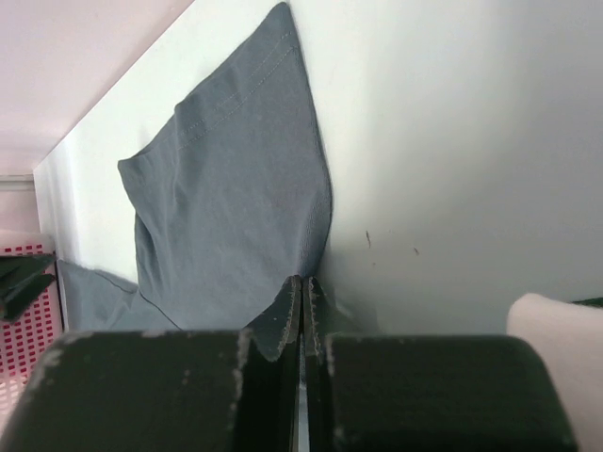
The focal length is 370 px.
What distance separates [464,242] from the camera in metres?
0.116

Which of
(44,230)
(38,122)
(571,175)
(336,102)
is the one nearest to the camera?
(571,175)

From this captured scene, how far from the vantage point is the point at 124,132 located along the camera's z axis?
32.3 cm

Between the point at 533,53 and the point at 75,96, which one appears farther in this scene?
the point at 75,96

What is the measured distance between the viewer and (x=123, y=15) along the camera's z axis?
23.5 centimetres

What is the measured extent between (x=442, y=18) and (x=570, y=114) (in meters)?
0.049

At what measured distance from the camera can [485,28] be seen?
0.107 metres

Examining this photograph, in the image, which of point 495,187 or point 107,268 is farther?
point 107,268

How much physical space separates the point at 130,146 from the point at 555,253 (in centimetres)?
32.2

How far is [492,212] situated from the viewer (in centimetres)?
10.9

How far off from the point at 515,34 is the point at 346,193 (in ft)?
0.248

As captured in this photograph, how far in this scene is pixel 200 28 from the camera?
0.221 meters

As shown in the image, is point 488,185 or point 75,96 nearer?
point 488,185

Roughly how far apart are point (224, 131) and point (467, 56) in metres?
0.132

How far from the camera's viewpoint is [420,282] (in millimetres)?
128

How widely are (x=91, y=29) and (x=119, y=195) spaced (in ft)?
0.493

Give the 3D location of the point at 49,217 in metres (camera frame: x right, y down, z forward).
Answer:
(-0.456, 0.013, 0.608)

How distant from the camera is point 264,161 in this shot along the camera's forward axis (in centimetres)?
18.3

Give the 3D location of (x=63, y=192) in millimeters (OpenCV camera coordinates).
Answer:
(-363, -26, 514)

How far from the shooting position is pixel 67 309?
21.73 inches

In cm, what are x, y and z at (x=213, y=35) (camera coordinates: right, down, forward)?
(-5.9, -10.1, 21.0)

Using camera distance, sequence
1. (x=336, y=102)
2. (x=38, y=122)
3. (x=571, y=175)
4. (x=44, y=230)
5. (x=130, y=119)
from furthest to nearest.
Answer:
(x=44, y=230), (x=38, y=122), (x=130, y=119), (x=336, y=102), (x=571, y=175)
